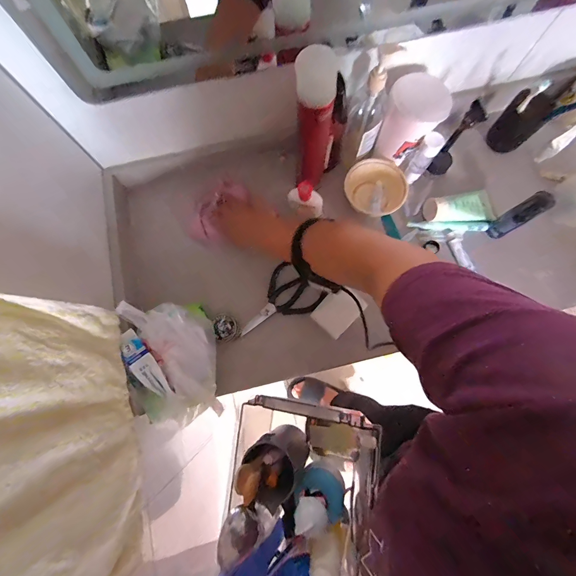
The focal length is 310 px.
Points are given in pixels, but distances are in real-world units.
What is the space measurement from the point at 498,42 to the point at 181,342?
71.0 centimetres

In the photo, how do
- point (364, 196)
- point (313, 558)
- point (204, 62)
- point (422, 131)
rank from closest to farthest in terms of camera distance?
point (313, 558), point (204, 62), point (422, 131), point (364, 196)

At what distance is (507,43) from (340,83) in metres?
0.317

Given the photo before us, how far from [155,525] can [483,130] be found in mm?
1033

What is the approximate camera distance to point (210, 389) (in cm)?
48.6

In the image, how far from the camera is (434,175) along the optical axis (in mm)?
616

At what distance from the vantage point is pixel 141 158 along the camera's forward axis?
579 millimetres

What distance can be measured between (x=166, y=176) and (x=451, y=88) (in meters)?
0.598

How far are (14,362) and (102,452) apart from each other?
0.455ft

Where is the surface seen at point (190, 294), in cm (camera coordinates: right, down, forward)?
(-18.4, 1.0, 58.6)

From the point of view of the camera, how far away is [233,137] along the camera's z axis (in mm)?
598

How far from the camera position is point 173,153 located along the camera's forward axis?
0.591 metres

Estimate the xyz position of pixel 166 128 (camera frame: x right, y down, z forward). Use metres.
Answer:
(-0.227, -0.297, 0.567)

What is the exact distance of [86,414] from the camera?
344 millimetres

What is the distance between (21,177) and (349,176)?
1.742ft

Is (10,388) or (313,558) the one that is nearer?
(10,388)

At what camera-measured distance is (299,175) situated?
60.2cm

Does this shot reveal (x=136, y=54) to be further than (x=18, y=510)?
Yes

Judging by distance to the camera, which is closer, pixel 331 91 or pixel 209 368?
pixel 331 91

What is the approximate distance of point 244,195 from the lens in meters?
0.602

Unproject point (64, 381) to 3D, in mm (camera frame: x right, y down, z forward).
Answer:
(-232, 96, 325)

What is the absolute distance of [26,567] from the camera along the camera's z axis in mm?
242

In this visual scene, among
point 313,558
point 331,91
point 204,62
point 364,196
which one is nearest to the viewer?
point 313,558
